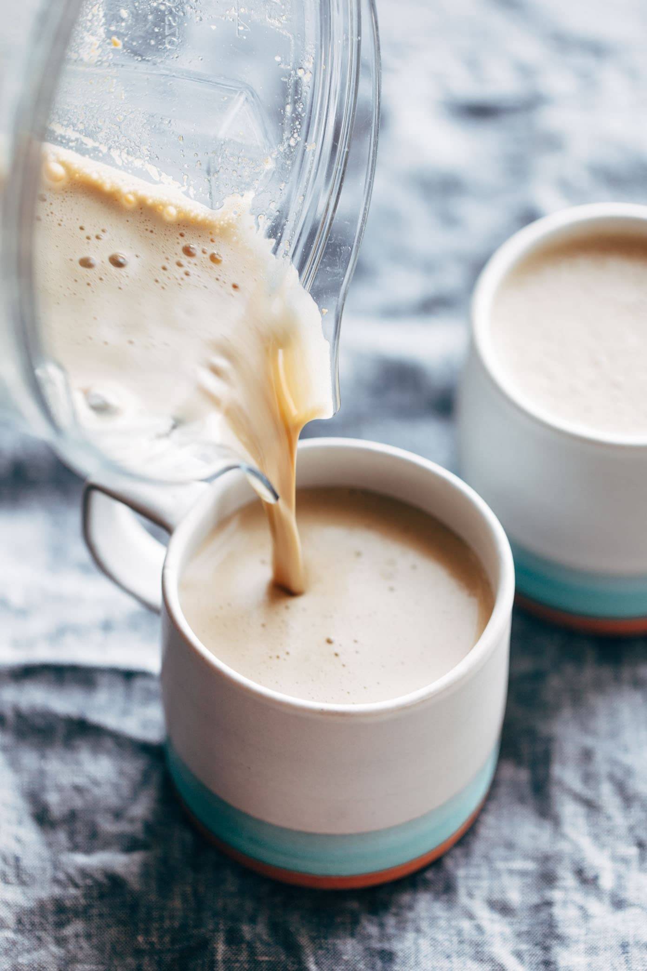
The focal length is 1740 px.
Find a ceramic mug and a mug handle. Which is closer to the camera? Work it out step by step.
Ceramic mug: pixel (302, 746), depth ≈ 39.8 cm
Mug handle: pixel (130, 532), depth ≈ 46.8 cm
Comparison: 39.8 < 46.8
Closer: ceramic mug
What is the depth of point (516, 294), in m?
0.518
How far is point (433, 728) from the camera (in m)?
0.402
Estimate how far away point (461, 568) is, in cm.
45.0
